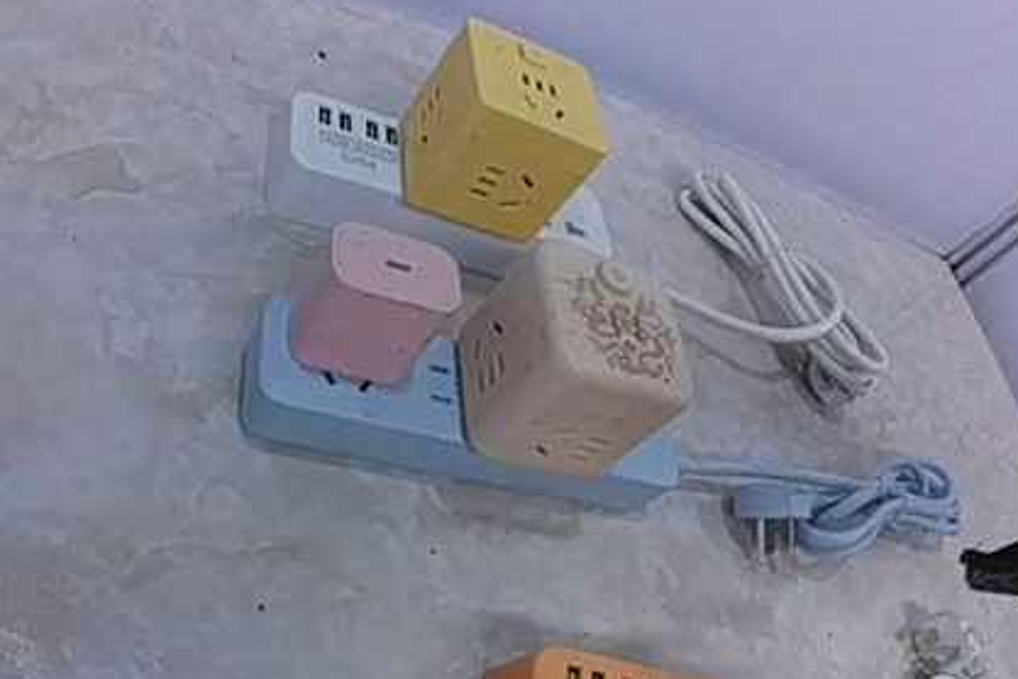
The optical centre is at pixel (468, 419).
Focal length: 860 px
**Question:** how far is the pink adapter from the camera along each axis (x right, y down, z forward)? give three numbers in cm.
**Answer:** (-2.5, -3.6, 24.9)

**Question:** Give me the signed offset of the white power strip from the camera along each of the axes x right, y down, z forward, in cm.
**Answer:** (-5.4, -10.5, 33.1)

